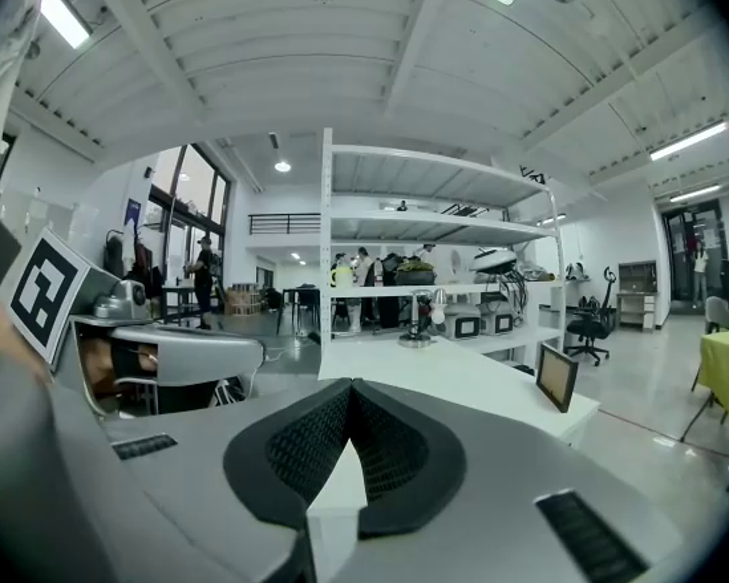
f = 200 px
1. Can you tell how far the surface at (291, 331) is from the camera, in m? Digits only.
3.341
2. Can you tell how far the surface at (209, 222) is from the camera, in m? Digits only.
4.540
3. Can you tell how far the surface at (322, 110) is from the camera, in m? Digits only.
1.457
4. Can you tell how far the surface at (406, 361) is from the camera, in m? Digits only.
0.706
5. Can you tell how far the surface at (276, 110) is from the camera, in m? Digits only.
1.373
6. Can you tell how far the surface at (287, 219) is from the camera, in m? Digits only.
6.108
